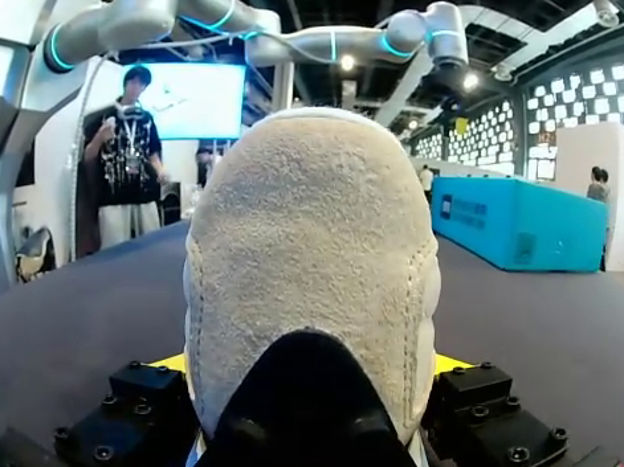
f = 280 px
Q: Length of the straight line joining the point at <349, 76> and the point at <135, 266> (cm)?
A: roughly 718.1cm
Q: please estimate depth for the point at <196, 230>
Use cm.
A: About 7.0cm from the camera.
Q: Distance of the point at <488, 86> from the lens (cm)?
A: It's 491.9cm away.
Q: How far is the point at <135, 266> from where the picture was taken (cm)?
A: Estimated at 30.5cm.
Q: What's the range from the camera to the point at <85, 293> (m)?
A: Roughly 0.212m.
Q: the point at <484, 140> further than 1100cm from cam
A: No
